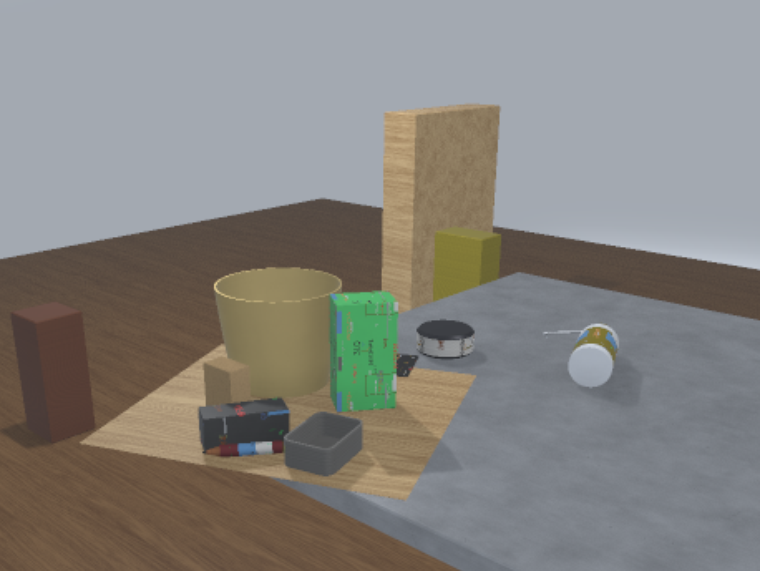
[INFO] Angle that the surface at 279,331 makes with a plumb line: 7 degrees
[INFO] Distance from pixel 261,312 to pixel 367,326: 13.3 cm
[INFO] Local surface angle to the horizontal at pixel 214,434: 90 degrees
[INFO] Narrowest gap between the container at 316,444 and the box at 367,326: 7.0 cm
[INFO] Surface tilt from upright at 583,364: 0 degrees
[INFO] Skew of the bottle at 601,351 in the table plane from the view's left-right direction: 71 degrees
